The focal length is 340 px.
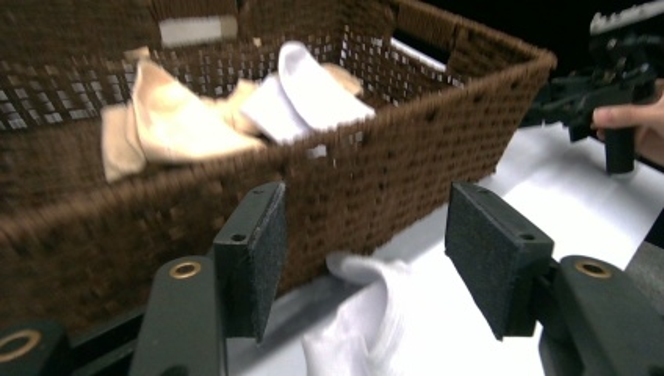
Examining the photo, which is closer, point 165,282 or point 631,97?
point 165,282

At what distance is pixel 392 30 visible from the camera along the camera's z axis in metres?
0.383

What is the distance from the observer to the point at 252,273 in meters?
0.071

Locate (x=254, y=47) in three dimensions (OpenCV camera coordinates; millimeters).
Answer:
(-86, -155, 374)

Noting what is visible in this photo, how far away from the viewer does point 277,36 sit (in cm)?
38.6

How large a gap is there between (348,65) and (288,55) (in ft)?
0.415

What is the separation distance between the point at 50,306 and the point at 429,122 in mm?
194

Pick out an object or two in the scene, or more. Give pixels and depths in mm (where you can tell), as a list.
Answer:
- basket [407, 148]: 200 mm
- sock [356, 318]

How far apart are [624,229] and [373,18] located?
1.107 ft

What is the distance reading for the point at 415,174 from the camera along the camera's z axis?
0.227 meters

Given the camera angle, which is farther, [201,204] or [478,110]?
[478,110]

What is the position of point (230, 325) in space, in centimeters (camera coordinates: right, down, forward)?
(-2.2, 3.0, 7.4)

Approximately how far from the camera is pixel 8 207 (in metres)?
0.234

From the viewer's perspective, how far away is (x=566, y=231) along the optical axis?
11.97 inches

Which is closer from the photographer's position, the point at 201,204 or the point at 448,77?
the point at 201,204

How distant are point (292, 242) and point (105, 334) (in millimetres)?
125

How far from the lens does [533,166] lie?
0.374 meters

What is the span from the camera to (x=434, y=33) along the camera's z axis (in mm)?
345
